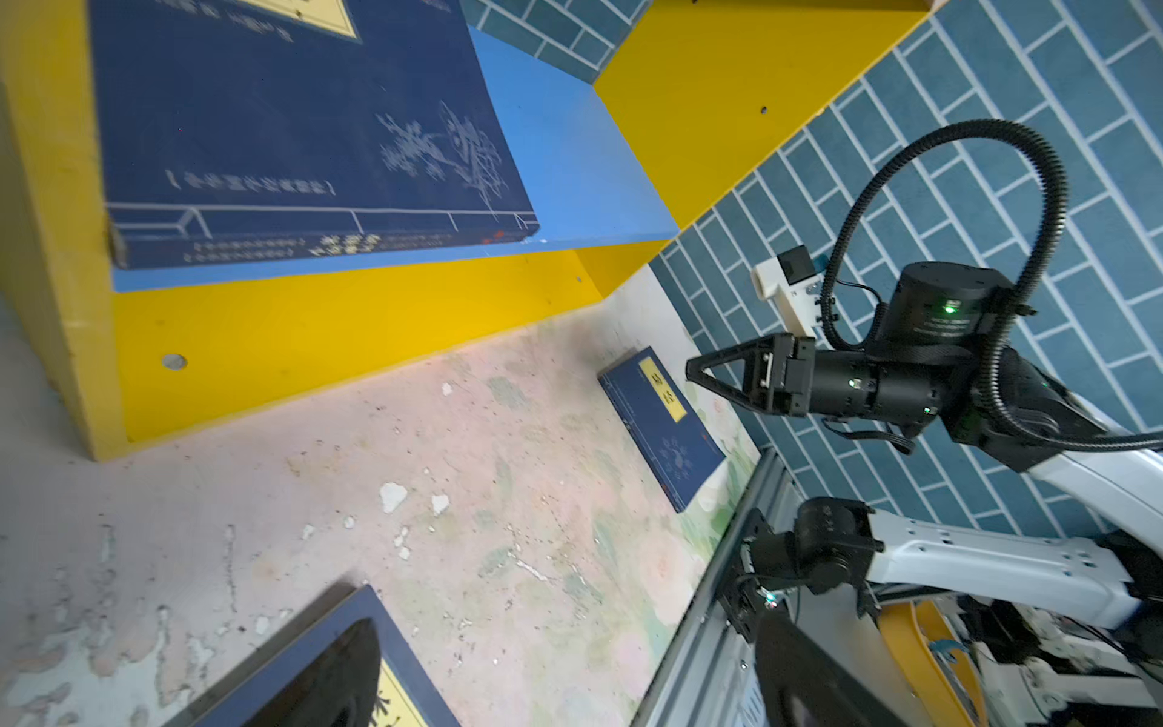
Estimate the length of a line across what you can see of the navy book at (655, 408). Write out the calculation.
Physical size ≈ 18.1 cm
Opposite edges: (627, 360), (701, 484)
Size in the image = √((701 − 627)² + (484 − 360)²) = 144 px
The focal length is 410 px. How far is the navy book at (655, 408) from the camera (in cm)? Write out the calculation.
Distance from the camera = focal length × physical size ÷ size in the image = 410 × 18.1 ÷ 144 = 51.5 cm
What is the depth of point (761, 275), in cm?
35.7
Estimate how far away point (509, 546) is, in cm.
33.2
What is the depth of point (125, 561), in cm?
19.5
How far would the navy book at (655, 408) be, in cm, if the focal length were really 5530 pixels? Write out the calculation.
Distance from the camera = focal length × physical size ÷ size in the image = 5530 × 18.1 ÷ 144 = 695.1 cm
